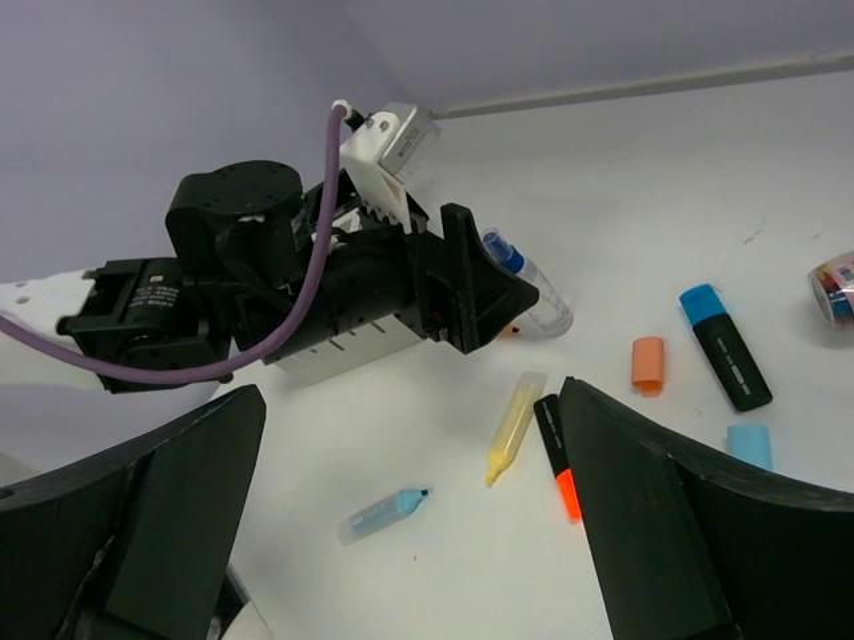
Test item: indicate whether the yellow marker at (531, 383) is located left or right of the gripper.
right

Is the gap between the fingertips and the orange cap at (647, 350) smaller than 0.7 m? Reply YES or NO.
YES.

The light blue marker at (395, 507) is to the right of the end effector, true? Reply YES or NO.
NO.

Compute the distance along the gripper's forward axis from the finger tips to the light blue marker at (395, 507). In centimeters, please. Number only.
9.7

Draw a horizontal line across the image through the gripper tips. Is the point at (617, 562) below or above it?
Below.

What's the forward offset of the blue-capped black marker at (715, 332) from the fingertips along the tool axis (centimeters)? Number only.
15.7

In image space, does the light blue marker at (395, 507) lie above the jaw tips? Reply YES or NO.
NO.

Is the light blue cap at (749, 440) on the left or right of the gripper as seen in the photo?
right

